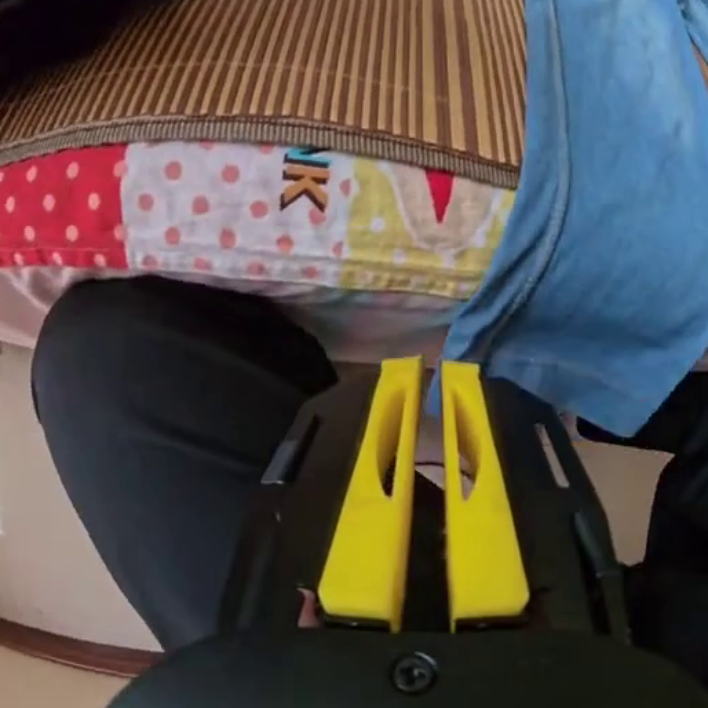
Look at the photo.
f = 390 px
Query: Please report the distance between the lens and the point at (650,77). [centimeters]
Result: 27.1 cm
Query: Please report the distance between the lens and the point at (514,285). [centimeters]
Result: 28.6 cm
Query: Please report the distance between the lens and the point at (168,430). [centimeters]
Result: 22.5 cm
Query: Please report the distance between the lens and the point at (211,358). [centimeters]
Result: 25.9 cm
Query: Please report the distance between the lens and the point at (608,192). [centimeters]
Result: 26.7 cm
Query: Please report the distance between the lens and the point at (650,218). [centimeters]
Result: 27.0 cm
